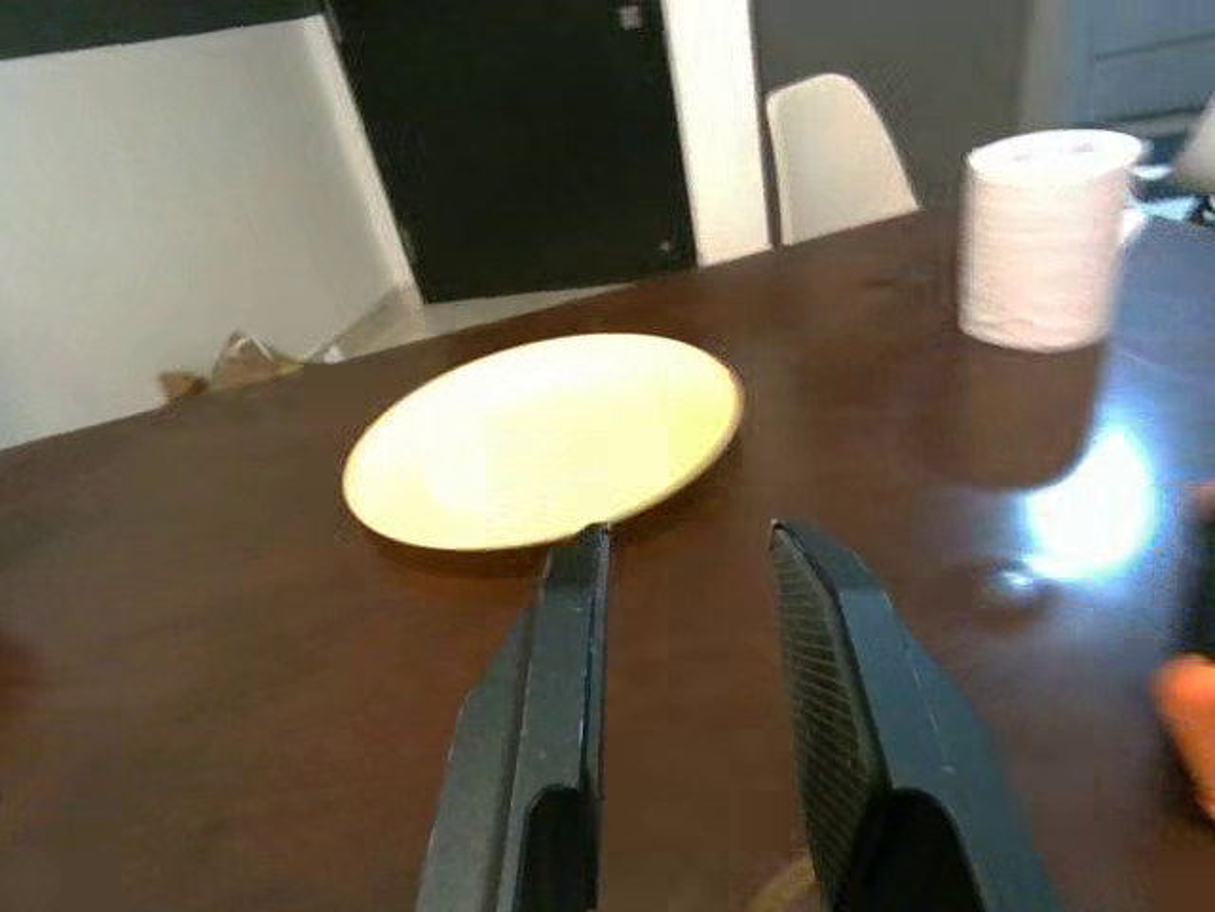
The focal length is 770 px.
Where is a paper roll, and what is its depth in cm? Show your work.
Position in the image: (1045, 190)
Endpoints: (1039, 350), (1057, 131)
Span in the image = √((1057 - 1039)² + (350 - 131)²) = 220 px
Real span ≈ 11.3 cm
Distance from the camera = focal length · real span / span in the image = 770 · 11.3 / 220 = 39.5 cm
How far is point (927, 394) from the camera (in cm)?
39.3
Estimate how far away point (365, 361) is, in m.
0.610
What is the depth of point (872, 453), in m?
0.359
